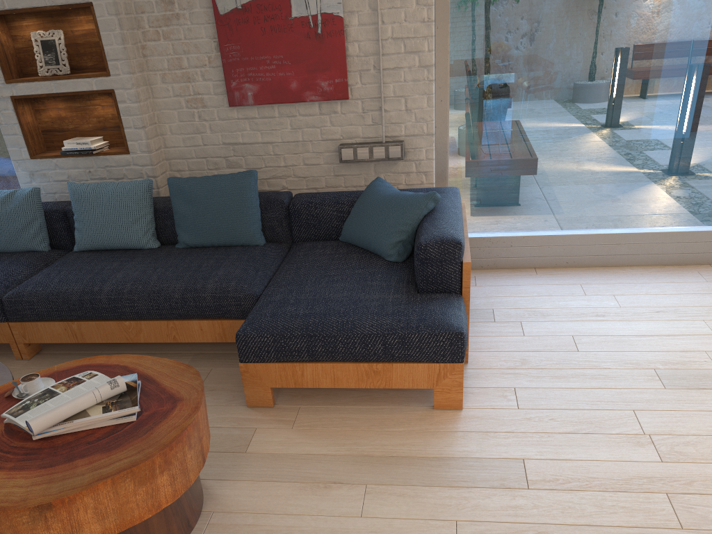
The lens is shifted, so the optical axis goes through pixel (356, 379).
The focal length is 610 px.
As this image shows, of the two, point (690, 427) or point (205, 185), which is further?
point (205, 185)

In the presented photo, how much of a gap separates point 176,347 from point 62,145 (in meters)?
1.75

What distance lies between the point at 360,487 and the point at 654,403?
4.47 ft

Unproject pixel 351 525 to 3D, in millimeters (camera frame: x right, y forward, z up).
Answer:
(-16, 2134, -512)

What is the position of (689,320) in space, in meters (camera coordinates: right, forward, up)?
(1.80, 3.28, 0.32)

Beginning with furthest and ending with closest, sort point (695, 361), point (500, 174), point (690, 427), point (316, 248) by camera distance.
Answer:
point (500, 174), point (316, 248), point (695, 361), point (690, 427)

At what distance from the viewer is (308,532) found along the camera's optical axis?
2121mm

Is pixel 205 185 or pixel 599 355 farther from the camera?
pixel 205 185

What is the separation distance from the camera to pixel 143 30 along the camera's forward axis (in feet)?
11.8

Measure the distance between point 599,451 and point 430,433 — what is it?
26.4 inches

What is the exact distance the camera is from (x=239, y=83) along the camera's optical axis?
3.65 meters

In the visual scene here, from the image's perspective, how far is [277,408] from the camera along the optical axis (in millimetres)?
2816

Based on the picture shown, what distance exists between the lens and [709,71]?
343cm

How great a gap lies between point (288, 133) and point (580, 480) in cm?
276

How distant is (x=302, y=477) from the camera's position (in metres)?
2.38

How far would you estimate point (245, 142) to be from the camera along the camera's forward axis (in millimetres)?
3856

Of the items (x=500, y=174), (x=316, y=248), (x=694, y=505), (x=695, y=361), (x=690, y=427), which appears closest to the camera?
(x=694, y=505)

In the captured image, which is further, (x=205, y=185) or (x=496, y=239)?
(x=496, y=239)

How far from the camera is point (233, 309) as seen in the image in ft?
10.1

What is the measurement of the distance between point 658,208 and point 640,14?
1.11 meters

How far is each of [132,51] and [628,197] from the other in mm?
3148

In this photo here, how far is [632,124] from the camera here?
361 centimetres

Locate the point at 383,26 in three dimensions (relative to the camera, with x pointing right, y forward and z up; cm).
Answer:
(16, 343, 200)
